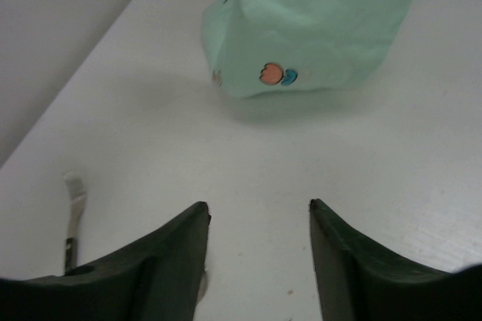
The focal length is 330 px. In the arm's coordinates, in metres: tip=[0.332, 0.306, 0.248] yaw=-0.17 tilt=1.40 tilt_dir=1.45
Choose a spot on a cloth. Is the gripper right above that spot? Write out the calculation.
Cloth: at (297, 24)
Spot straight below the gripper: (327, 286)
Gap right in the image ~ 0.013 m (as if seen from straight overhead; perspective puts the point's pixel left of the landing spot)
Gap up in the image ~ 0.194 m
Image right, in the arm's axes = (cos(yaw), sin(yaw)) = (cos(-0.17), sin(-0.17)) = (0.986, -0.169)
Image up, in the arm's axes = (-sin(yaw), cos(yaw)) = (0.169, 0.986)
Move = gap right * image right + gap up * image up = 0.013 * (0.986, -0.169) + 0.194 * (0.169, 0.986) = (0.046, 0.189) m
Target = tip + move = (0.332, 0.306) + (0.046, 0.189) = (0.378, 0.495) m
Length of the move = sqrt(0.046**2 + 0.189**2) = 0.195 m
Lined up (within 0.02 m)? 0.195 >= 0.02, so no
